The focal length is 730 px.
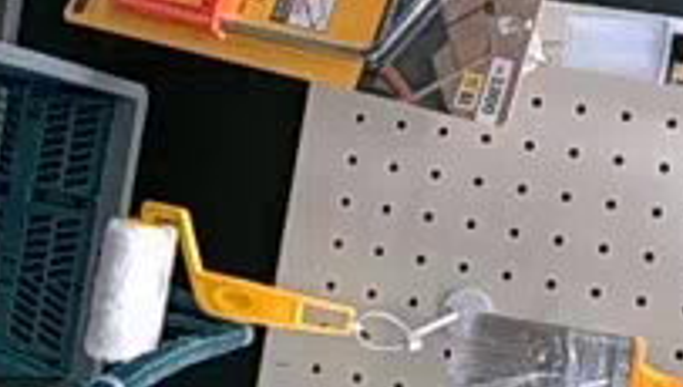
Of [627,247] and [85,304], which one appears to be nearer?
[627,247]

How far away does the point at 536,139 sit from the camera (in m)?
0.471

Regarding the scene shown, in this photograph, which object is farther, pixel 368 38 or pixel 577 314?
pixel 577 314

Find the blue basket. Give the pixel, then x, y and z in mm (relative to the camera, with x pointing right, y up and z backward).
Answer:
(1,136), at (-250, 43, -557)

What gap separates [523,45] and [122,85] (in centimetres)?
27.0

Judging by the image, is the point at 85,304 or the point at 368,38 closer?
the point at 368,38

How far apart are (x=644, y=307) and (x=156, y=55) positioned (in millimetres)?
393

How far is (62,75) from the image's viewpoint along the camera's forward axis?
0.440 meters

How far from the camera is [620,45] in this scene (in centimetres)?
36.0

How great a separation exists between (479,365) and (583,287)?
0.122 metres

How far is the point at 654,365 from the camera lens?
45.2 cm

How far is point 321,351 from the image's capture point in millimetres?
505

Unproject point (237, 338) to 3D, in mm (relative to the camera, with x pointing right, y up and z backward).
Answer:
(-65, -93, -476)

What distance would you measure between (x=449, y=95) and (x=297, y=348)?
0.709 feet

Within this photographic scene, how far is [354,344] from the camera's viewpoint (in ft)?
1.639

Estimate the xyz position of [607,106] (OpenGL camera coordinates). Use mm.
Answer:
(173, 57, -460)

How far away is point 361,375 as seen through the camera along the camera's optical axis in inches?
19.79

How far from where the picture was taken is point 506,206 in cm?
47.5
